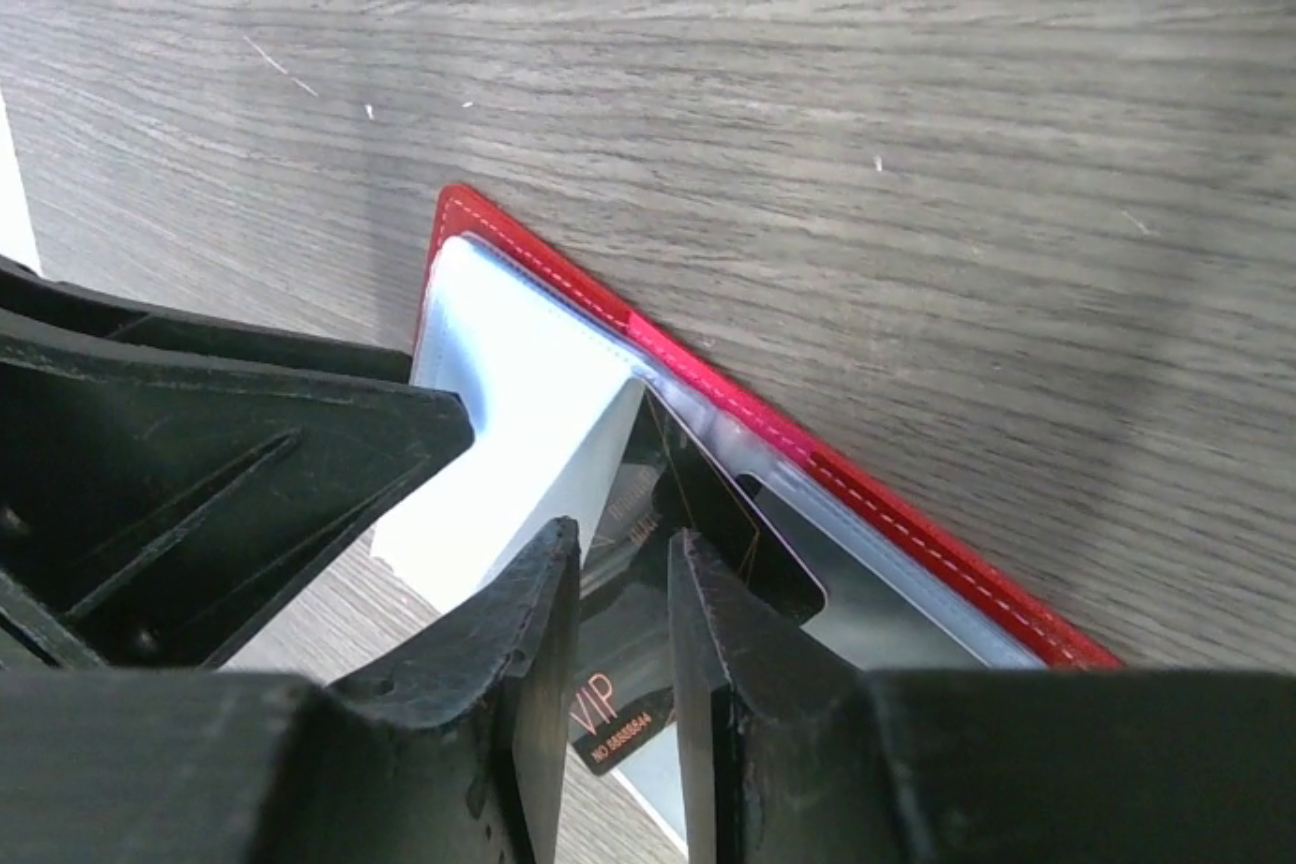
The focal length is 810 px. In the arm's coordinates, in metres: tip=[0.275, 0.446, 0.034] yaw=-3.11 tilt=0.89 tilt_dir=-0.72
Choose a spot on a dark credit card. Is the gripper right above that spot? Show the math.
Dark credit card: at (676, 491)
Spot straight below the gripper: (681, 517)
Offset right in the picture ≈ 0.002 m
Offset up in the picture ≈ 0.007 m
Picture right, in the arm's axes = (cos(yaw), sin(yaw)) = (cos(-3.11), sin(-3.11)) = (-1.000, -0.032)
Picture up, in the arm's axes = (-sin(yaw), cos(yaw)) = (0.032, -1.000)
Move = offset right × picture right + offset up × picture up = 0.002 × (-1.000, -0.032) + 0.007 × (0.032, -1.000) = (-0.002, -0.007) m
Target = tip + move = (0.275, 0.446) + (-0.002, -0.007) = (0.273, 0.439) m
Distance to move = √((-0.002)² + (-0.007)²) = 0.007 m
Lined up (within 0.02 m)? 0.007 < 0.02, so yes
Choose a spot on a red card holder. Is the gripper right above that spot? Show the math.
Red card holder: at (471, 216)
Spot straight below the gripper: (681, 517)
Offset right in the picture ≈ -0.056 m
Offset up in the picture ≈ 0.057 m
Picture right, in the arm's axes = (cos(yaw), sin(yaw)) = (cos(-3.11), sin(-3.11)) = (-1.000, -0.032)
Picture up, in the arm's axes = (-sin(yaw), cos(yaw)) = (0.032, -1.000)
Move = offset right × picture right + offset up × picture up = -0.056 × (-1.000, -0.032) + 0.057 × (0.032, -1.000) = (0.058, -0.055) m
Target = tip + move = (0.275, 0.446) + (0.058, -0.055) = (0.333, 0.391) m
Distance to move = √(0.058² + (-0.055)²) = 0.080 m
Lined up (within 0.02 m)? 0.080 ≥ 0.02, so no
